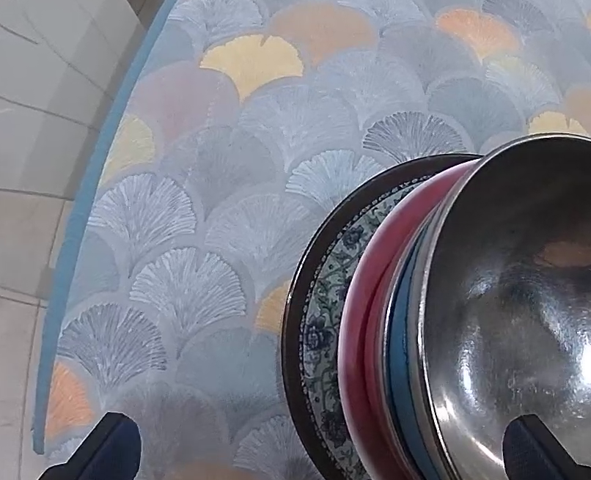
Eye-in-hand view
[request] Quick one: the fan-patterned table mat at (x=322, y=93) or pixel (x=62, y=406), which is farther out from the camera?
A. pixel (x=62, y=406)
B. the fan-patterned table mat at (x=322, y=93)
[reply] B. the fan-patterned table mat at (x=322, y=93)
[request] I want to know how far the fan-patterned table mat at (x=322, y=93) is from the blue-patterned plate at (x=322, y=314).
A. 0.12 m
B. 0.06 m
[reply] A. 0.12 m
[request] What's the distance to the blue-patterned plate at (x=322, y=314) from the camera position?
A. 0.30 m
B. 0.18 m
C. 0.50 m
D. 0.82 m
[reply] B. 0.18 m
